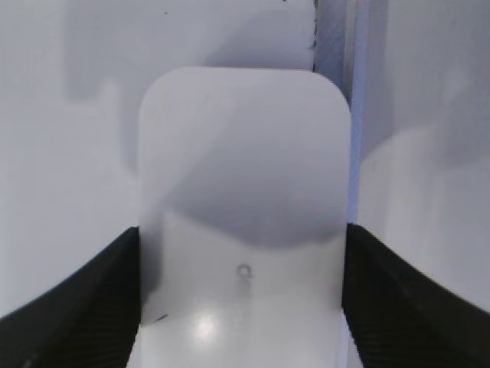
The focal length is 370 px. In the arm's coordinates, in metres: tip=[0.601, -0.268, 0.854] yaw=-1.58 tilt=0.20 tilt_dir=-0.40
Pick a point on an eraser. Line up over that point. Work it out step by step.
Eraser: at (245, 192)
Spot straight below the gripper: (243, 248)
Error right in the image ≈ 0.000 m
Error up in the image ≈ 0.022 m
Image right, in the arm's axes = (cos(yaw), sin(yaw)) = (cos(-1.58), sin(-1.58)) = (-0.009, -1.000)
Image up, in the arm's axes = (-sin(yaw), cos(yaw)) = (1.000, -0.009)
Move = error right × image right + error up × image up = 0.000 × (-0.009, -1.000) + 0.022 × (1.000, -0.009) = (0.022, 0.000) m
Goal = tip + move = (0.601, -0.268) + (0.022, 0.000) = (0.623, -0.268) m
Distance to move = √(0.022² + 0.000²) = 0.022 m
Already lined up (within 0.02 m)? 0.022 ≥ 0.02, so no
